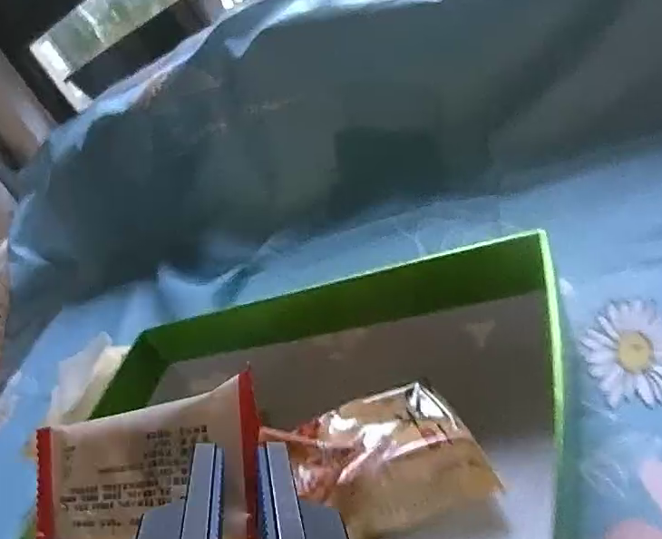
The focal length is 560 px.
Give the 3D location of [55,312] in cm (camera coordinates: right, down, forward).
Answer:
(-37.2, 5.5, 69.5)

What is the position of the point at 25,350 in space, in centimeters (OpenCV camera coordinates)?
(-40.9, 10.6, 67.0)

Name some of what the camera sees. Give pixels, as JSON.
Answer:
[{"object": "box", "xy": [553, 347]}]

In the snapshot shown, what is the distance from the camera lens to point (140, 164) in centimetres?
62.2

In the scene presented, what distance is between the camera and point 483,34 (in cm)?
43.7

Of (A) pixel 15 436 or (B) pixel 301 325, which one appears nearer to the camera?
(B) pixel 301 325

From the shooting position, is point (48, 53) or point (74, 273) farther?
point (48, 53)

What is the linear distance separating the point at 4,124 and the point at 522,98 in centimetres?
129.0

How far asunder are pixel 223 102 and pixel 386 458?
0.433m

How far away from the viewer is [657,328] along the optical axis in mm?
254

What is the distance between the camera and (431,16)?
1.468ft

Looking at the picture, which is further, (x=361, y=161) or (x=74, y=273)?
(x=74, y=273)

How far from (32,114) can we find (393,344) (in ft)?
4.360

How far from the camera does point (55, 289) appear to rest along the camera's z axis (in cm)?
71.5

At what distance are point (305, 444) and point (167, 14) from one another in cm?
124.8

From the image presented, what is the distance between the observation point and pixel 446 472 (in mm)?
226

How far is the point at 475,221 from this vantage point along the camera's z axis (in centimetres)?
40.3

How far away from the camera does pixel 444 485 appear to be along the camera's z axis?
8.86 inches
